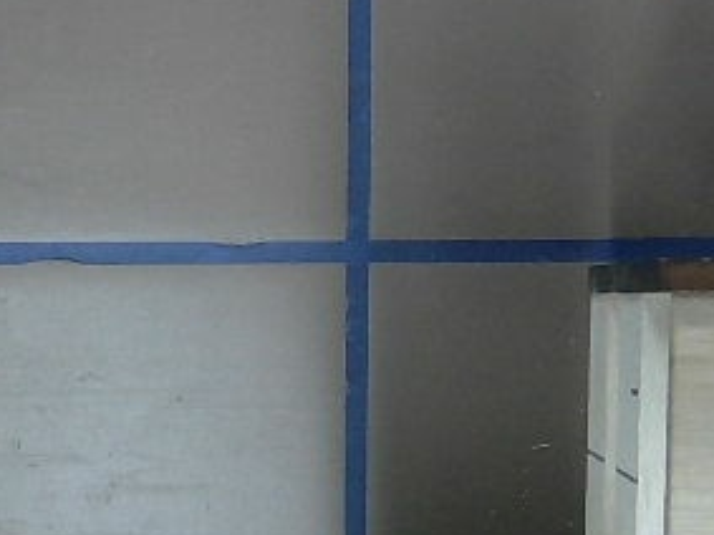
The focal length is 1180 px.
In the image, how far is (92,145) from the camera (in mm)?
503

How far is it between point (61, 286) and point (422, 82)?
17.7cm

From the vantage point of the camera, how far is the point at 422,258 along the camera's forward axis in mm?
513

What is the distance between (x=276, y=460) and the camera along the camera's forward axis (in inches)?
20.28

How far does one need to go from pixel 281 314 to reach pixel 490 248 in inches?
3.72

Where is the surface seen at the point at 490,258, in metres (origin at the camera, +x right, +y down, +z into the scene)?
(0.057, -0.003, 0.514)

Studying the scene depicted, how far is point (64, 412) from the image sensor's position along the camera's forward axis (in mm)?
509

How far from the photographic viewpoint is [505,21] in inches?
20.01

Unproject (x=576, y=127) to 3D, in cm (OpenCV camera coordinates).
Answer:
(9.3, -5.9, 51.2)

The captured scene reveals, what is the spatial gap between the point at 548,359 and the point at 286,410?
0.117 m

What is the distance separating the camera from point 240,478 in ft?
1.690

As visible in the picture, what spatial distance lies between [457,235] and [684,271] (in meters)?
0.179

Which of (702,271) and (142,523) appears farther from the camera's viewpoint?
(142,523)

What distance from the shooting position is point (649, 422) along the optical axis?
1.201 feet

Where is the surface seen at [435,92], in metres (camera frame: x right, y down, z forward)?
(0.033, -0.074, 0.508)

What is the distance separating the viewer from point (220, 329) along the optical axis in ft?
1.675

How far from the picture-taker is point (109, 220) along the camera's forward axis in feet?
1.657

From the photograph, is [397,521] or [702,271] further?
[397,521]

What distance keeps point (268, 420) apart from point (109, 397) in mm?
70

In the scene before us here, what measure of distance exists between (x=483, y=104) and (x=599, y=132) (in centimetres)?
5.1
